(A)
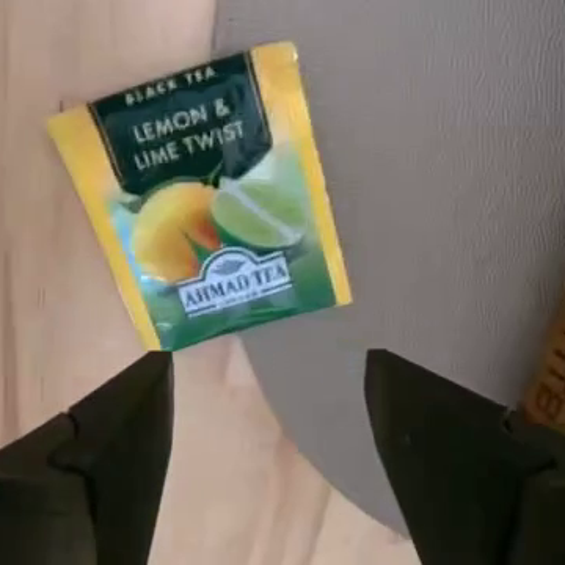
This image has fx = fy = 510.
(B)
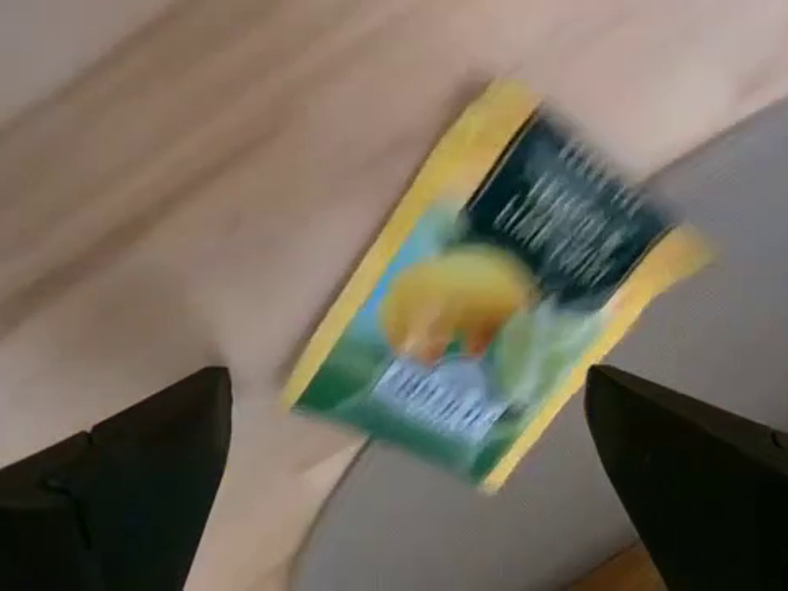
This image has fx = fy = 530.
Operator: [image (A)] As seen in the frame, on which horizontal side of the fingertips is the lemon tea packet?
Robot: left
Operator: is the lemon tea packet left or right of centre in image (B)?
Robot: right
